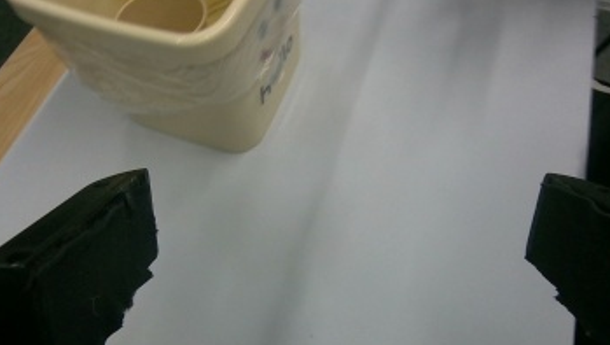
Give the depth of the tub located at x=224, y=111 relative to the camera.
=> I'd estimate 28.2cm.
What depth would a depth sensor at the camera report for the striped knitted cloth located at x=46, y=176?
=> I don't see the striped knitted cloth anywhere in the frame.
